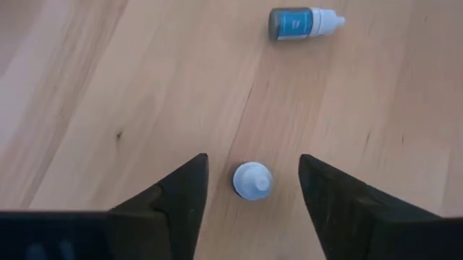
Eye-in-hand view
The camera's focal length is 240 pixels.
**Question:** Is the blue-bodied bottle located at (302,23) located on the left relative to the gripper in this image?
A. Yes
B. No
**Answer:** B.

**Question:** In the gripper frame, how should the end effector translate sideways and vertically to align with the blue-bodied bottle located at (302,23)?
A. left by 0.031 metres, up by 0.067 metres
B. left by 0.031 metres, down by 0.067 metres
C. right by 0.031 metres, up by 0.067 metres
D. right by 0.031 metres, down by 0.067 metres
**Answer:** C.

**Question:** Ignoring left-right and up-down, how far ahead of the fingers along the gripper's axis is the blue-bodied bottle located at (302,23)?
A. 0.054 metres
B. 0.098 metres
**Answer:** A.

